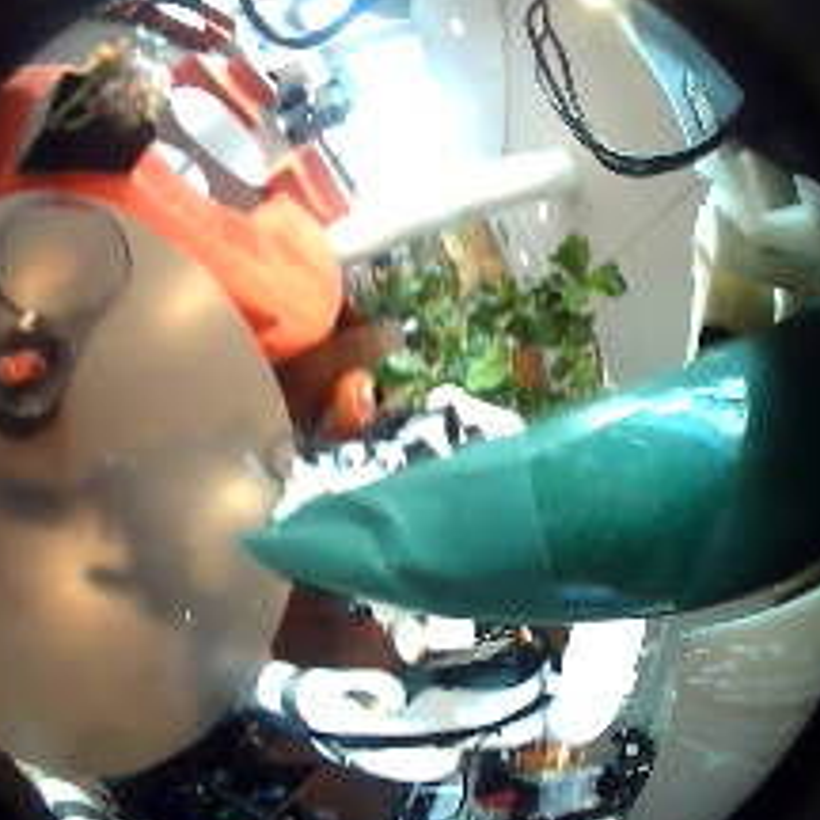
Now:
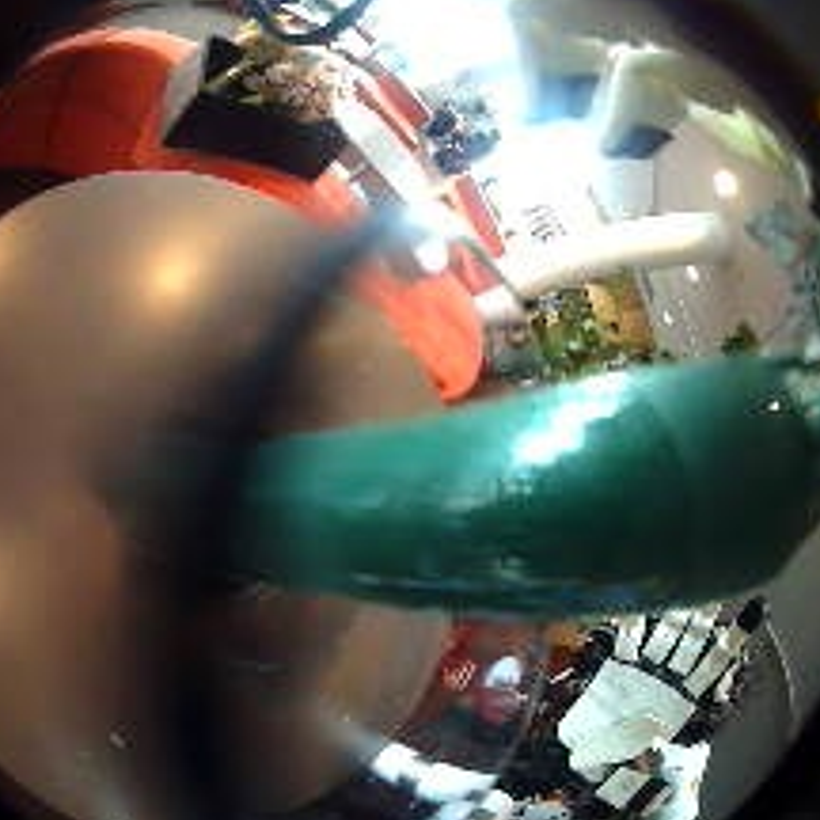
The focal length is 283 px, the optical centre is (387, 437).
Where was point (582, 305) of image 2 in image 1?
[433, 254]
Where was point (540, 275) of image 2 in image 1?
[384, 235]
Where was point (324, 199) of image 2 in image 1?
[138, 189]
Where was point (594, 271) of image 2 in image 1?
[437, 221]
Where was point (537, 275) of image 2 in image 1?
[380, 235]
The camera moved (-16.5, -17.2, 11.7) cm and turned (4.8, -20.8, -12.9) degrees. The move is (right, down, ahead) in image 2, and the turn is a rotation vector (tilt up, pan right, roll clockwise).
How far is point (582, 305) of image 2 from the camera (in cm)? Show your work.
Same point in image 1: (433, 254)
Lens distortion: too large to triangulate
Depth ≈ 356.6 cm
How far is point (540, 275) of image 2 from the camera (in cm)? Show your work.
Same point in image 1: (384, 235)
Lens distortion: too large to triangulate
Depth ≈ 248.8 cm
